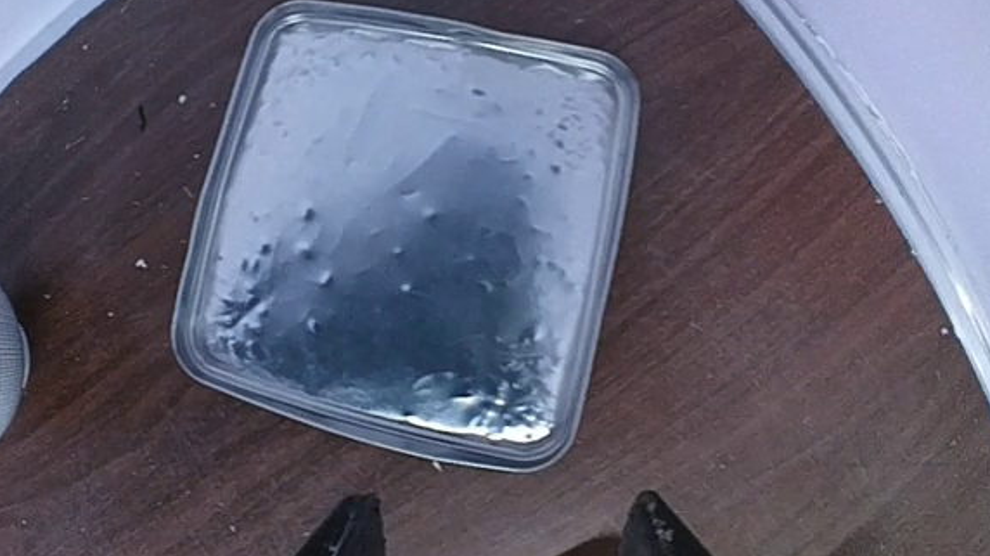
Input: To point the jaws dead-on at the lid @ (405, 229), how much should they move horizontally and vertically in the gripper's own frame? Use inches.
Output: Left: 1.5 inches / down: 0.9 inches
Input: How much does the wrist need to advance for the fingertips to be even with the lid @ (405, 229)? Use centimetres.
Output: 16.6 centimetres
